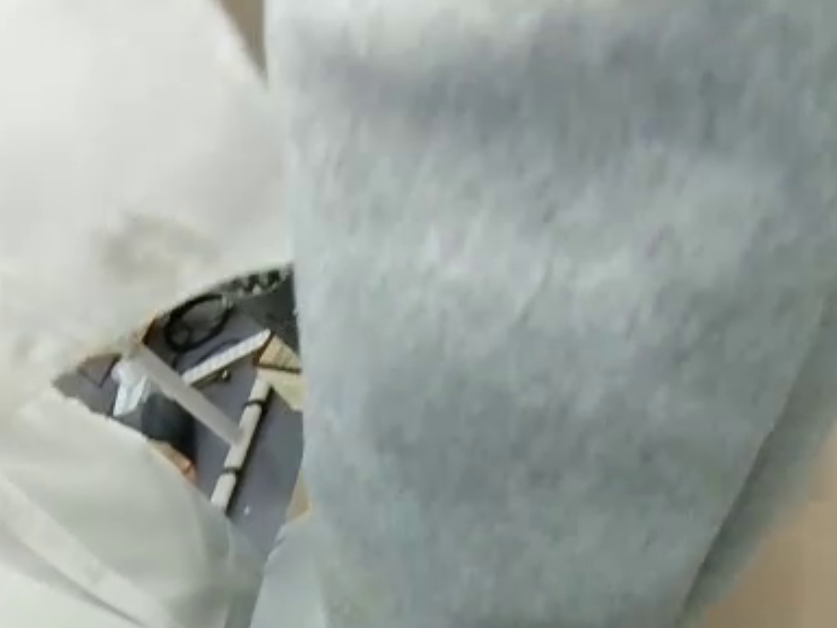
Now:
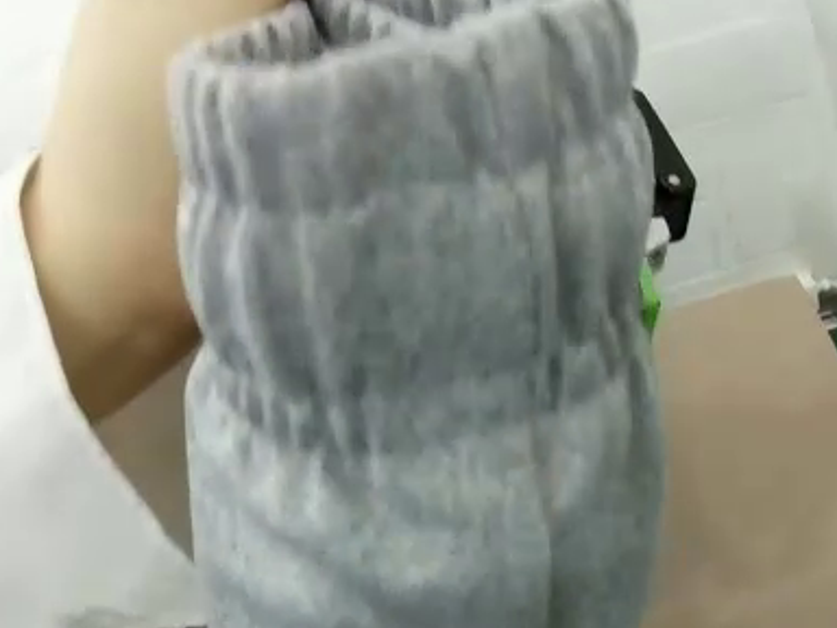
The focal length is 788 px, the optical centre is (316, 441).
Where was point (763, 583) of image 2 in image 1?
out of view
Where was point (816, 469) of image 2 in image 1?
out of view
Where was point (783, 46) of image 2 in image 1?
out of view
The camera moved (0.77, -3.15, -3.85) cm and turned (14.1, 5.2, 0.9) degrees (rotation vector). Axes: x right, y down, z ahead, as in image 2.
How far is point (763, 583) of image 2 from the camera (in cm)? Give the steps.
In image 1: out of view, so can't triangulate
Depth ≈ 49.4 cm
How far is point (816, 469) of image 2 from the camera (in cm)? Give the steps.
In image 1: out of view, so can't triangulate
Depth ≈ 53.5 cm
